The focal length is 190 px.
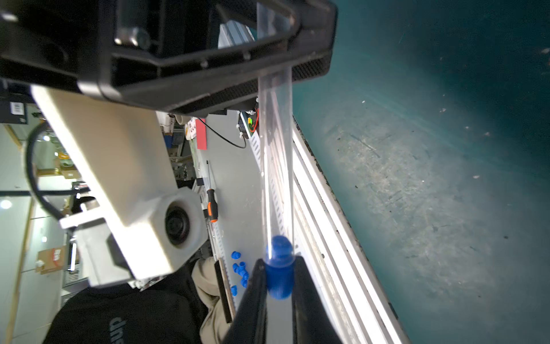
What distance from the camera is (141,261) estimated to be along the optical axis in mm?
77

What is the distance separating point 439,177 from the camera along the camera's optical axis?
0.17m

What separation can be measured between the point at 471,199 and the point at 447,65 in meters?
0.10

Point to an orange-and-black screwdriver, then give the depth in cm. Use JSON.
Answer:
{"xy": [211, 205], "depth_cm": 59.8}

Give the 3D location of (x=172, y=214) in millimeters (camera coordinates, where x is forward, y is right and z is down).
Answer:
(86, -46, 22)

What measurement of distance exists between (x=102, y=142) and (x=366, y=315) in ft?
0.96

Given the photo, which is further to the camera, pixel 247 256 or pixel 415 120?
pixel 247 256

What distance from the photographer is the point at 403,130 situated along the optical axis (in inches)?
7.44

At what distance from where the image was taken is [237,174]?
0.48m

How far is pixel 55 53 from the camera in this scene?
6.1 cm

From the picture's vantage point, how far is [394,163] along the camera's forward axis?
0.20 metres

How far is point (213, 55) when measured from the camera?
0.07 m

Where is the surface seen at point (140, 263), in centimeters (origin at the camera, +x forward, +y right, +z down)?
(7.8, -5.5, 3.8)

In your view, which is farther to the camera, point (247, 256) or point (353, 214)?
point (247, 256)

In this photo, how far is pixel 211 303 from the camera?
72.7cm

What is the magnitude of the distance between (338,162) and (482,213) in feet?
0.43

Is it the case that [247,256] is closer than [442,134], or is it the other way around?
[442,134]

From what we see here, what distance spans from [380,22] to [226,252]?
1.940 feet
